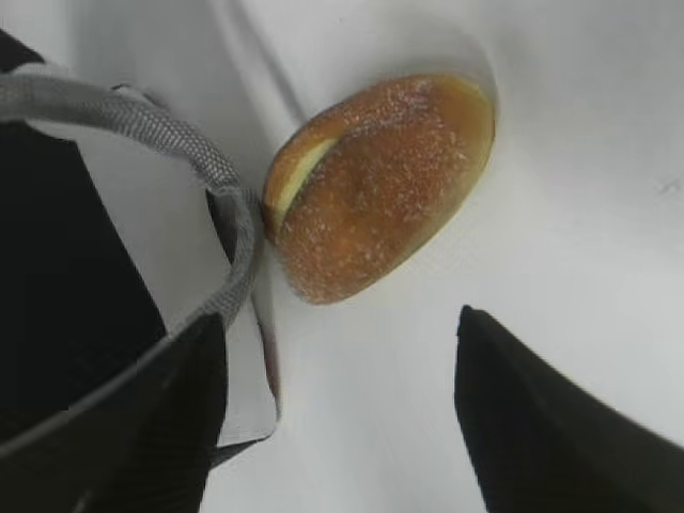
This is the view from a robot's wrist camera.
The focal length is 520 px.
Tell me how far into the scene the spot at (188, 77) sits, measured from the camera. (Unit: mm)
321 mm.
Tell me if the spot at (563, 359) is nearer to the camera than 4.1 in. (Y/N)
N.
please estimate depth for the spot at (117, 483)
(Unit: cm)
6.5 cm.
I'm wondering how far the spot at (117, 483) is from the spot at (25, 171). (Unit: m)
0.178 m.
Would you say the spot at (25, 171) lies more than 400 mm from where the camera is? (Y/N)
N.
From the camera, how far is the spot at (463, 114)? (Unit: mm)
185 mm.
